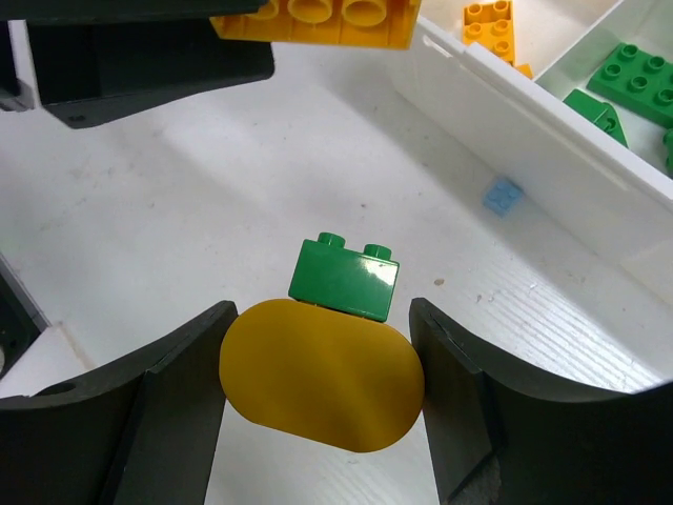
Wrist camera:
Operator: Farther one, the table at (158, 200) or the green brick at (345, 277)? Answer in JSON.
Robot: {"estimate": "table"}
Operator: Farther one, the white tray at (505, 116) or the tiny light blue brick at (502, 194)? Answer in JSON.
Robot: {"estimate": "tiny light blue brick"}
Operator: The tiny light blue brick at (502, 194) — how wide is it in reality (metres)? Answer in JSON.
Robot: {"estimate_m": 0.018}
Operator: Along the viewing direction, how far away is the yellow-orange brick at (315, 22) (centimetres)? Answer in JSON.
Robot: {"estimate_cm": 11.8}
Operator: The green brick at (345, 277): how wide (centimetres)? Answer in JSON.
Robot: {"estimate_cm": 1.9}
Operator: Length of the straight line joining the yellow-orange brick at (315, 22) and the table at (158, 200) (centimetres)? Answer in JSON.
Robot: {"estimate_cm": 23.9}
